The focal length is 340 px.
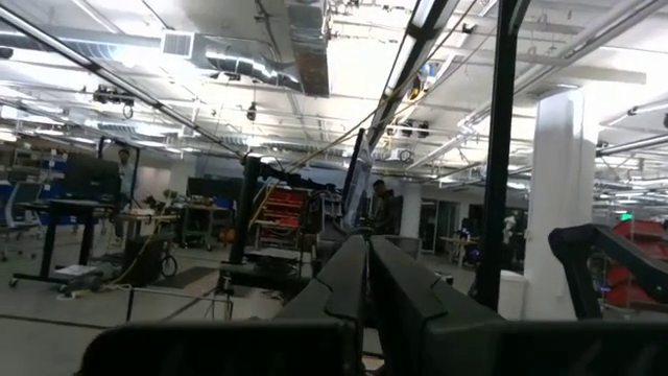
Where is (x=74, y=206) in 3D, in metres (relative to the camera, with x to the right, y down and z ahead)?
(-2.707, 0.156, 3.450)

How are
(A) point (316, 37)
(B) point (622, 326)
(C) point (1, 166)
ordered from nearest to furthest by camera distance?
(B) point (622, 326), (A) point (316, 37), (C) point (1, 166)

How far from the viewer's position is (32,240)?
4.51 meters

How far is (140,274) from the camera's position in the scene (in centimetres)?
378.2

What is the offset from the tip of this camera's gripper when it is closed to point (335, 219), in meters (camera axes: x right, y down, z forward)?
(-0.013, 0.039, 0.573)

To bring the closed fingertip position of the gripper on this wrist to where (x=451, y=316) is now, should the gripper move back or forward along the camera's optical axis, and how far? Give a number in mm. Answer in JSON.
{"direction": "back", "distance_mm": 51}

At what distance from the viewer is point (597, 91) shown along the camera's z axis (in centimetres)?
361.6

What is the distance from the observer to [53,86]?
4715 millimetres

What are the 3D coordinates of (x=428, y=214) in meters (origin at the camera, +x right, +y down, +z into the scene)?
(1.434, 0.368, 5.306)

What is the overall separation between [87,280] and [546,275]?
480.8 centimetres

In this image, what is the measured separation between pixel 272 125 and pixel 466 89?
301.1 cm

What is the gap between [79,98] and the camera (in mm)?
4912

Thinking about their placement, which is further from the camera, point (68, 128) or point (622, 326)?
point (68, 128)

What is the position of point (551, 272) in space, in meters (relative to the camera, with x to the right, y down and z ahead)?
(2.267, 0.854, 3.540)

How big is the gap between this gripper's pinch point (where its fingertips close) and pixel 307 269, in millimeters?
1102

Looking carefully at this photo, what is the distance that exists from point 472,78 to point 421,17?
2068 mm

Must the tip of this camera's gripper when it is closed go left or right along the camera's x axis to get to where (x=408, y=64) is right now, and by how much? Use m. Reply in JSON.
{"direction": "right", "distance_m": 0.496}

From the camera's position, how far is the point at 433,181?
5.42 meters

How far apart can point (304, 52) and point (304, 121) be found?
248.0 centimetres

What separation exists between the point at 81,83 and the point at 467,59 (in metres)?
5.13

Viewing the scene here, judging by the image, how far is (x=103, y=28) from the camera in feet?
11.41

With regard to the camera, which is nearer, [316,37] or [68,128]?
[316,37]

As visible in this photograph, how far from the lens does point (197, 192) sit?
209.76 inches

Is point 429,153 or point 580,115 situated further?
point 429,153

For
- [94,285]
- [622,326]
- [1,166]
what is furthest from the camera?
[1,166]

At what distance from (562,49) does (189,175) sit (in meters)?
5.01

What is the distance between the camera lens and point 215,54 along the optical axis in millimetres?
3393
